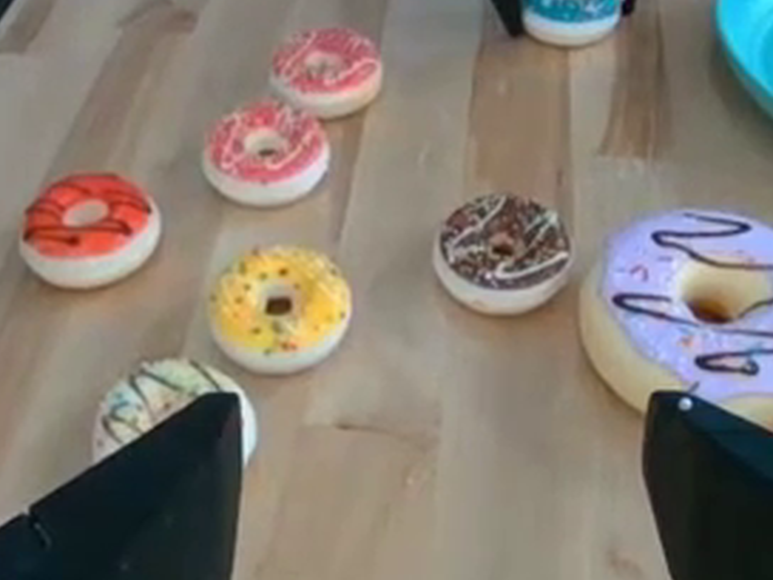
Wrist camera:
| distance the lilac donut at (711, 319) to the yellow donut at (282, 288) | 14.3 centimetres. |
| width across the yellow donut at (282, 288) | 4.6 centimetres. |
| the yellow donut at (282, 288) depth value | 31.4 centimetres. |
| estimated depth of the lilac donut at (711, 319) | 30.6 centimetres. |
